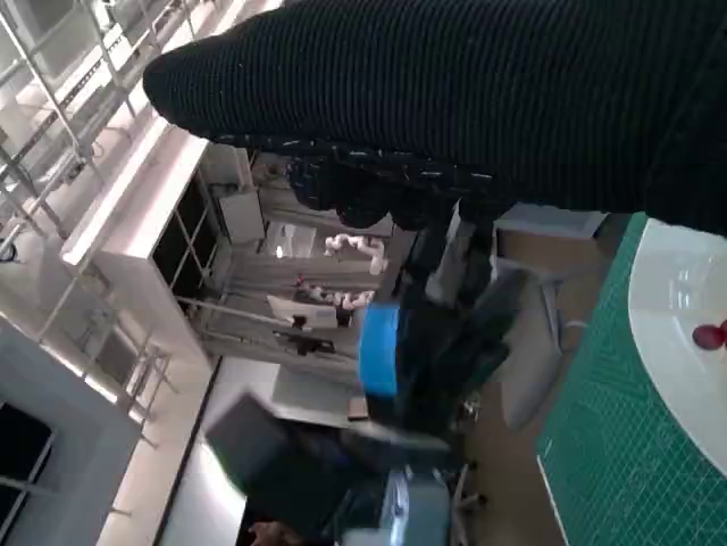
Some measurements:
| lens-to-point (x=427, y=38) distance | 6.3 cm |
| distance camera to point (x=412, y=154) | 6.9 cm |
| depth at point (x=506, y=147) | 6.3 cm |
